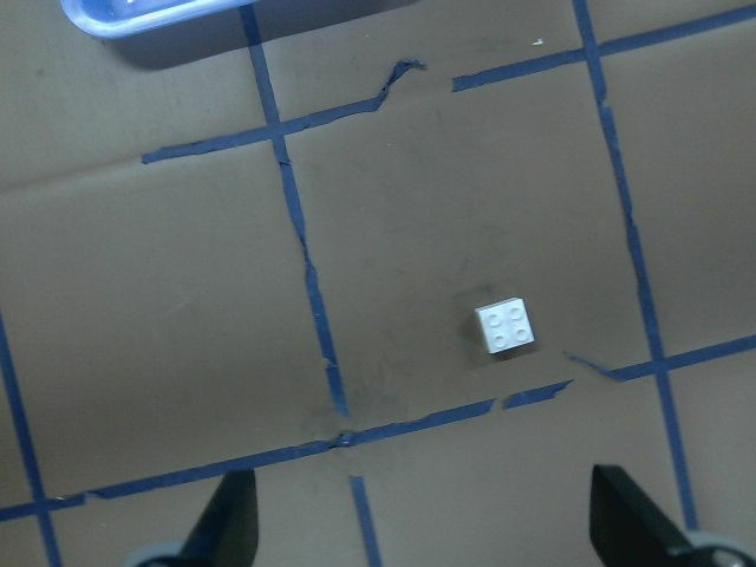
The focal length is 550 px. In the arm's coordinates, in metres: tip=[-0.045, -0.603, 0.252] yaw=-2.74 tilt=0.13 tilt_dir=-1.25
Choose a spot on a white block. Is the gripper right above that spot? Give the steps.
White block: at (504, 325)
Going straight down, the gripper lands at: (395, 366)
Offset right in the image ≈ 0.078 m
Offset up in the image ≈ 0.030 m
Image right, in the arm's axes = (cos(yaw), sin(yaw)) = (cos(-2.74), sin(-2.74)) = (-0.920, -0.391)
Image up, in the arm's axes = (-sin(yaw), cos(yaw)) = (0.391, -0.920)
Move = offset right × image right + offset up × image up = 0.078 × (-0.920, -0.391) + 0.030 × (0.391, -0.920) = (-0.060, -0.058) m
Goal = tip + move = (-0.045, -0.603) + (-0.060, -0.058) = (-0.105, -0.661) m
Length of the move = √((-0.060)² + (-0.058)²) = 0.083 m
Lined up (within 0.02 m)? 0.083 ≥ 0.02, so no
